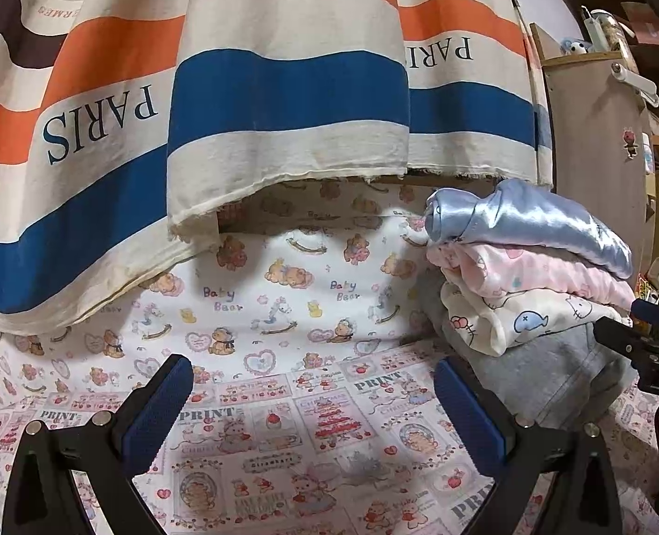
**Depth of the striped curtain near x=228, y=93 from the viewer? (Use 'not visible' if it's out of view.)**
15.4 centimeters.

